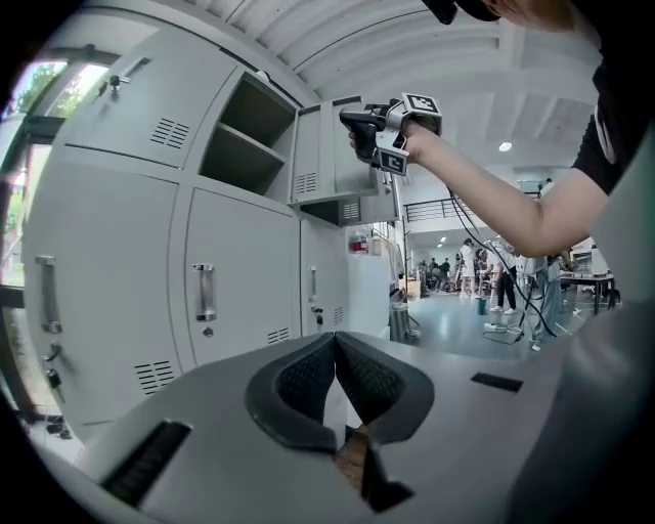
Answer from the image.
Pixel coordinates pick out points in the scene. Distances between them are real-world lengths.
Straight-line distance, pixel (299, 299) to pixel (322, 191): 322 mm.
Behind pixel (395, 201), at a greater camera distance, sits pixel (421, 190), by 4703 mm.
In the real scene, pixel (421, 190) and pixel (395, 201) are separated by 6284 mm, point to point.
